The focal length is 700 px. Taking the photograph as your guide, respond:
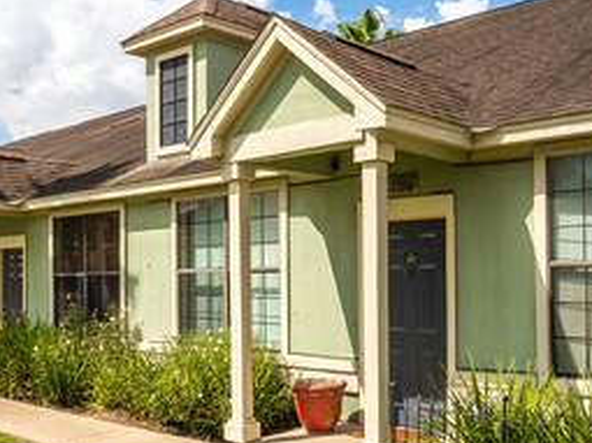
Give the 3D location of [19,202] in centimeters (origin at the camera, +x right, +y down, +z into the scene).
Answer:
(-504, -31, 1291)

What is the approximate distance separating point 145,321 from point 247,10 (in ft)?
17.8

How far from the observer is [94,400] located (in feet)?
32.6

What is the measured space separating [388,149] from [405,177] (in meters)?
1.76

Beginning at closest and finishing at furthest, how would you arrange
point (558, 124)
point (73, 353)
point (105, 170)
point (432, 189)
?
point (558, 124) < point (432, 189) < point (73, 353) < point (105, 170)

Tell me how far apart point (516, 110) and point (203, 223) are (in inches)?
202

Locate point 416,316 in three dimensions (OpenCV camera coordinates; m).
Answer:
(1.42, 1.13, 8.13)

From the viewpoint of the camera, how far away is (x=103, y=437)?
26.4ft

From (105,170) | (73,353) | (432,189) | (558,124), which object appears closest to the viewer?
(558,124)

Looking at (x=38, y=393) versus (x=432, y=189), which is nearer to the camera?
(x=432, y=189)

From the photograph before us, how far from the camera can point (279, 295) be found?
9352mm

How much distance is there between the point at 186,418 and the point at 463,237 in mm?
3849

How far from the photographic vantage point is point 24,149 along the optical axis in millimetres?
19745

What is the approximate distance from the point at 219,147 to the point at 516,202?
321cm

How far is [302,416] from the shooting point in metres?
7.94

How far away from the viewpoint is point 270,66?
7.31 meters

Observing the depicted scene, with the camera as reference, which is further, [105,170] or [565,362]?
[105,170]

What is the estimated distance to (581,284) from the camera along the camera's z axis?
661cm

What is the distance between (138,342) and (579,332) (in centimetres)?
707

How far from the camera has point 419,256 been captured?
26.5 feet

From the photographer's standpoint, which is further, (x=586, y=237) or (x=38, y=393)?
(x=38, y=393)

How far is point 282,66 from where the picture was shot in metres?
7.30

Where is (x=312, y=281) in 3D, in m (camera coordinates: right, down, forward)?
(0.21, 0.79, 8.94)
